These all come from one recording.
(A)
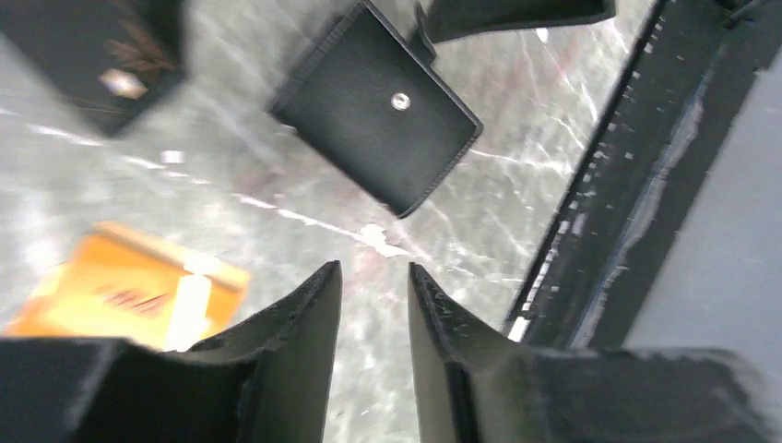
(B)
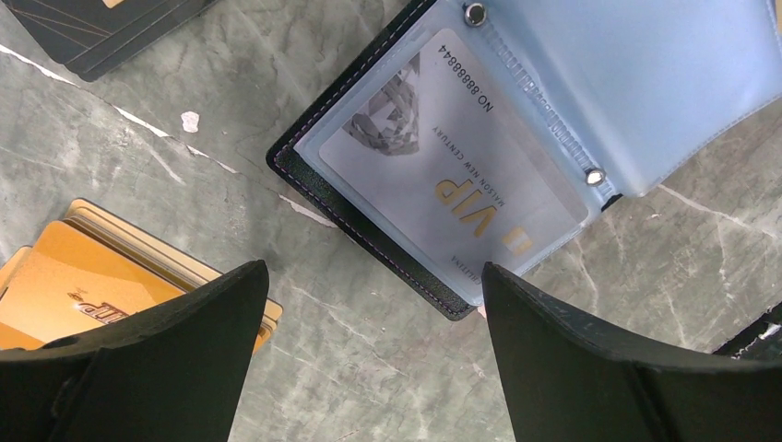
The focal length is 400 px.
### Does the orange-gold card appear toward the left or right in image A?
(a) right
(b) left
b

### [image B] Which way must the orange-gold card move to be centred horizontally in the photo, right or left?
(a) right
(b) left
a

